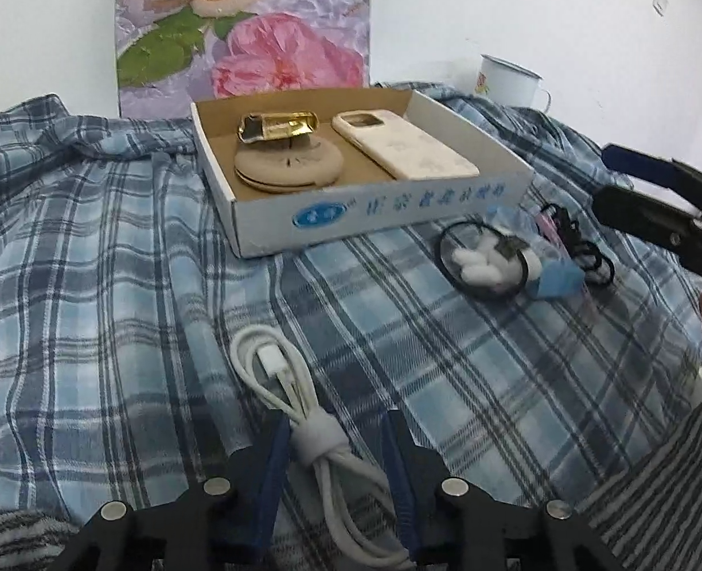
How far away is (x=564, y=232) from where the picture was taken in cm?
21.5

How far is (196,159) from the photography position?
270 millimetres

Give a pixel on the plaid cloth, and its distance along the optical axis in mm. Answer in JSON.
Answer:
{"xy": [49, 286], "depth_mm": 155}

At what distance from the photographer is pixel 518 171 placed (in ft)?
0.883

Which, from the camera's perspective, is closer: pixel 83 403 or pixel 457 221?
pixel 83 403

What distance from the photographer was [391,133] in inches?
12.14

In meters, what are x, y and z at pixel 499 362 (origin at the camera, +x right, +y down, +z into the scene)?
(0.078, 0.038, 0.169)

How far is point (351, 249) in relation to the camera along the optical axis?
0.213m

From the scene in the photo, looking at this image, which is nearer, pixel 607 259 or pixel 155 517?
pixel 155 517

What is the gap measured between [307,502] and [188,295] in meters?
0.101

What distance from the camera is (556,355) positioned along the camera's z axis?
177mm

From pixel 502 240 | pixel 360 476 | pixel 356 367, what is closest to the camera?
pixel 360 476

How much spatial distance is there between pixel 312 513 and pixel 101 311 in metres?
0.147

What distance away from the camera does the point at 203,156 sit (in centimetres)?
21.1

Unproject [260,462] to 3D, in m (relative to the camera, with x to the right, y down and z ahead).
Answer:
(-0.023, 0.045, 0.080)

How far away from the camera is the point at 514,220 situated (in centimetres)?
21.7

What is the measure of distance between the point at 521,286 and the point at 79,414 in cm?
23.8

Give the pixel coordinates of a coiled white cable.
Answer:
(318, 440)

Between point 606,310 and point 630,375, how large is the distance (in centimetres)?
5.4
